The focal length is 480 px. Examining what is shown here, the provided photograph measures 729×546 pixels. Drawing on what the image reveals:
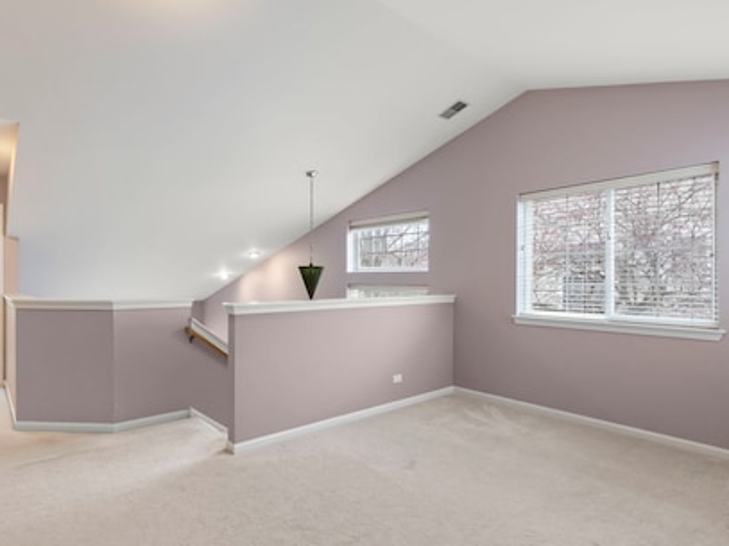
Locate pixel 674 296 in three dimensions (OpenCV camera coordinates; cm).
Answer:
(241, 19, 380)

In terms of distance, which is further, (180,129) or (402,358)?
(402,358)

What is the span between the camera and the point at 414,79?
13.4 ft

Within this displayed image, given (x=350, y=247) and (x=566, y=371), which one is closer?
(x=566, y=371)

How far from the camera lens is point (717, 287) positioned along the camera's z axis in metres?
3.52

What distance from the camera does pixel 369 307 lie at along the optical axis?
14.3ft

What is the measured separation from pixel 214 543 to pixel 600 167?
398 centimetres

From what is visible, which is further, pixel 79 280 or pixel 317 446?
pixel 79 280

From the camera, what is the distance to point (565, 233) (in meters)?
4.46

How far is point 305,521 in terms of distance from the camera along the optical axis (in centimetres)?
247

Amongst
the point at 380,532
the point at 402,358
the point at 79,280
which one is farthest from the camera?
the point at 79,280

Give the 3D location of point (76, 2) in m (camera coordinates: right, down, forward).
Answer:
(-1.64, -1.53, 2.69)

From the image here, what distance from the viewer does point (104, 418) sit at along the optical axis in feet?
12.4

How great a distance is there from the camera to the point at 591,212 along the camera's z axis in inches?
169

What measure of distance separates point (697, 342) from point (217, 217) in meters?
4.71

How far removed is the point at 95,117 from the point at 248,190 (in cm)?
177

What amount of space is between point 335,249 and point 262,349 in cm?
304

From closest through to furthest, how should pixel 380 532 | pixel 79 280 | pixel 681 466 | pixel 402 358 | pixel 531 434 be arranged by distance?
pixel 380 532
pixel 681 466
pixel 531 434
pixel 402 358
pixel 79 280

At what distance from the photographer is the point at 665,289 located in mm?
3852

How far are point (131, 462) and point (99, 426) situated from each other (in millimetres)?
829

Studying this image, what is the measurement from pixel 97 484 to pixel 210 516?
0.88 m

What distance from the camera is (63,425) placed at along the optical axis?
12.5 ft

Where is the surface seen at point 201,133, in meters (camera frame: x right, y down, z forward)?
(-1.38, -1.17, 3.99)
